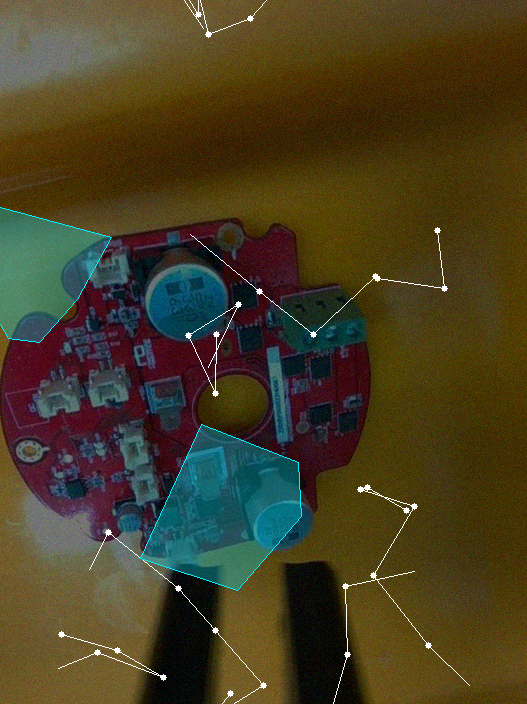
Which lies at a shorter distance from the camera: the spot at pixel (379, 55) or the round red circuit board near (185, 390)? the spot at pixel (379, 55)
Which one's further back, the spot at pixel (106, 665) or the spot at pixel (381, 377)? the spot at pixel (106, 665)
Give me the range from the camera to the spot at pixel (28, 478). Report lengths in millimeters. 128 mm
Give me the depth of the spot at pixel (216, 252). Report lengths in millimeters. 109 mm
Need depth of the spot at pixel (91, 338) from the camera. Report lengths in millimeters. 114 mm
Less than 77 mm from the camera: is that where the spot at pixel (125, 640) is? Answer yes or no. no
